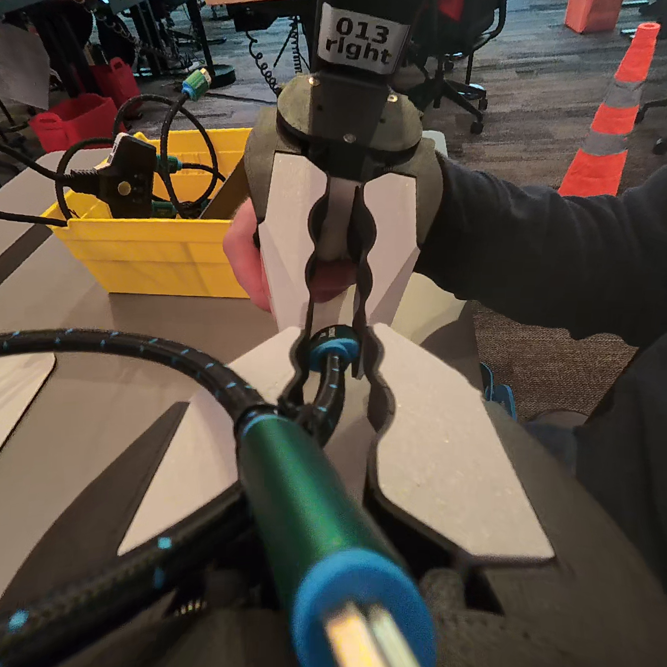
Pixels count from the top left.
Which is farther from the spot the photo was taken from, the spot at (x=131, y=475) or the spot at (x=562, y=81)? the spot at (x=562, y=81)
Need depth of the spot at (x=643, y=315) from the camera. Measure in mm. roughly 341 mm
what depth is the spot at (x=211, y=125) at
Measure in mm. roughly 2929 mm
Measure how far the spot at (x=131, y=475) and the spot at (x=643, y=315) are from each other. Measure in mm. roughly 403 mm
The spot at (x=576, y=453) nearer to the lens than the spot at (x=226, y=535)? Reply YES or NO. NO
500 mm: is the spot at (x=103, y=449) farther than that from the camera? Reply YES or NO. NO
